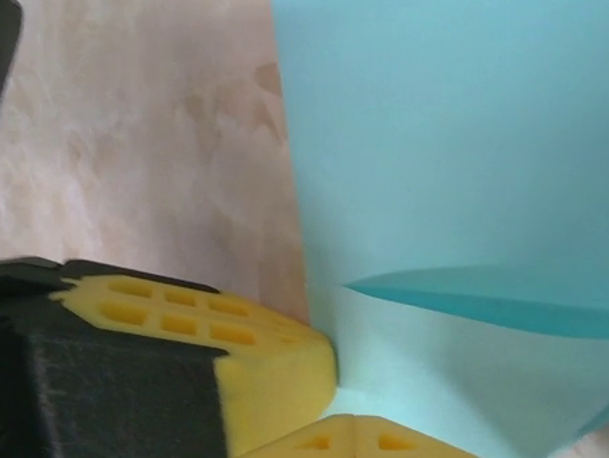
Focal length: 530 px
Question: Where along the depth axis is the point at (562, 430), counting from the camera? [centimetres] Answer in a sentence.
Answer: Measured from the camera, the point at (562, 430) is 9.2 cm away.

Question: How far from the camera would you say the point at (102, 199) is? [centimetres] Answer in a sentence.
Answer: From the lens, the point at (102, 199) is about 22.0 cm away.

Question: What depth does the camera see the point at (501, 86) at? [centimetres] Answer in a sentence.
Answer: The distance between the lens and the point at (501, 86) is 9.3 cm.

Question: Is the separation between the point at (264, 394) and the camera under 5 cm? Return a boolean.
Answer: False

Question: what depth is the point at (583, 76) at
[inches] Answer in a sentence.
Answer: The distance from the camera to the point at (583, 76) is 3.2 in.

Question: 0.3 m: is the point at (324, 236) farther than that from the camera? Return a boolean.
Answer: False

